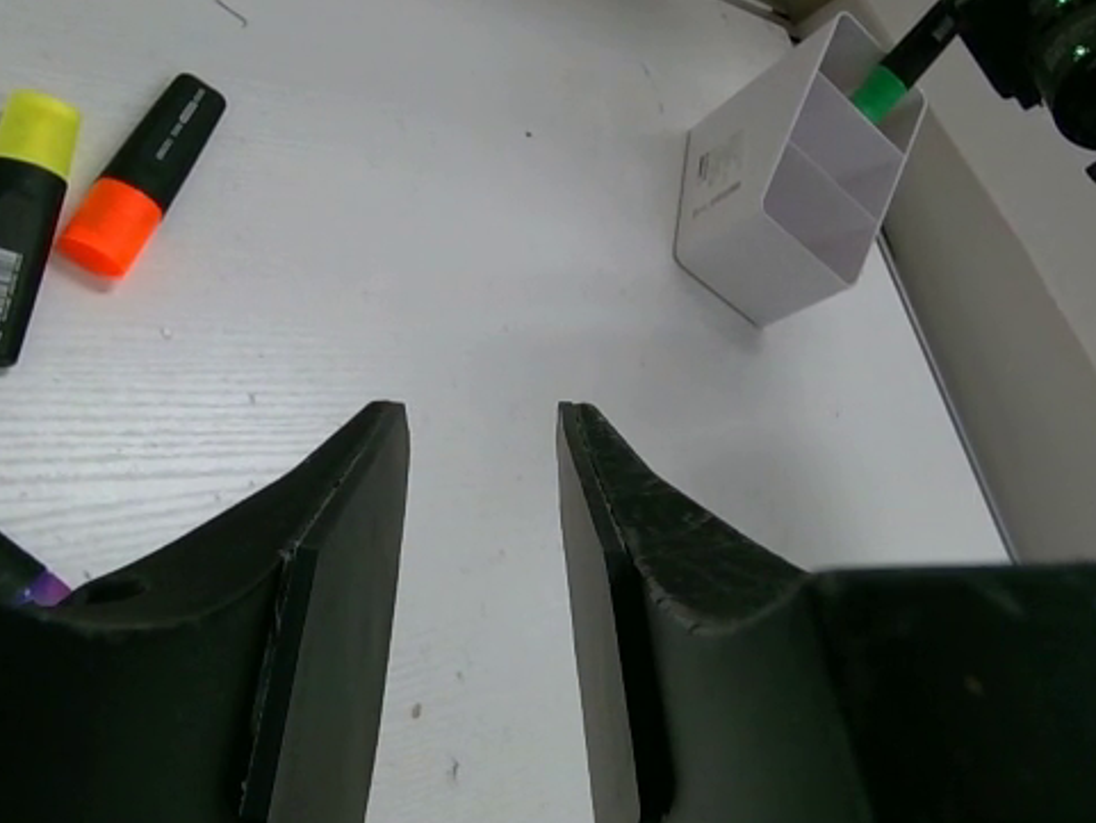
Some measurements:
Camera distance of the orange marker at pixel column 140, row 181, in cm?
33.9 cm
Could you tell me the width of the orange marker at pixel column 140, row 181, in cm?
2.6 cm
